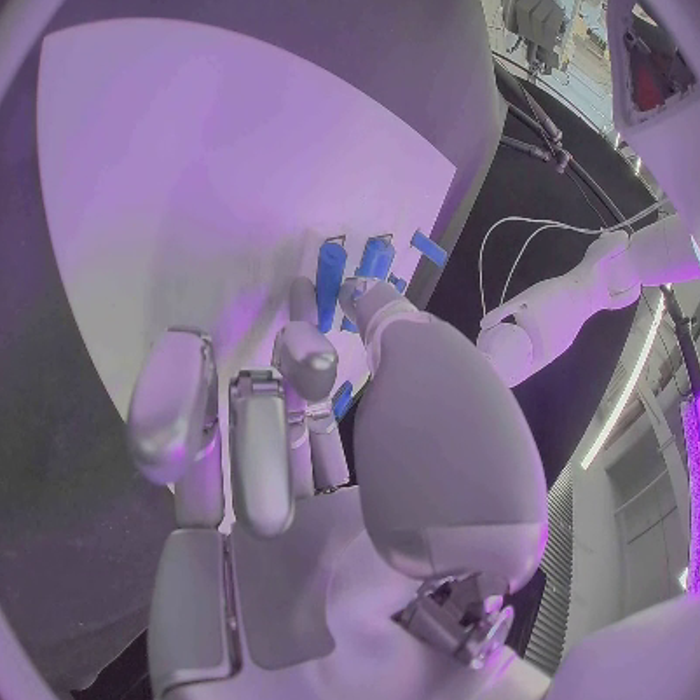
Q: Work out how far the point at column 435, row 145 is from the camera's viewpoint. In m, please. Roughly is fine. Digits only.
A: 0.19
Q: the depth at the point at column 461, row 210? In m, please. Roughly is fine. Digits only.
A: 0.46
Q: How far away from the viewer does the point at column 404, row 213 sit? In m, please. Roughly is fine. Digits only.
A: 0.21
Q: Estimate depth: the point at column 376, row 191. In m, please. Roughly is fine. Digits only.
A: 0.15
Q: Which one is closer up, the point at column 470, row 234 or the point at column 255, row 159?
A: point at column 255, row 159
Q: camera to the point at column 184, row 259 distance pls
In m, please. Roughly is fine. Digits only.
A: 0.07
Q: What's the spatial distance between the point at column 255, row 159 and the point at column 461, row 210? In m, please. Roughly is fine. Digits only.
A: 0.52
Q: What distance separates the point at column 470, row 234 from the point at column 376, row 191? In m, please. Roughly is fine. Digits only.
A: 0.63
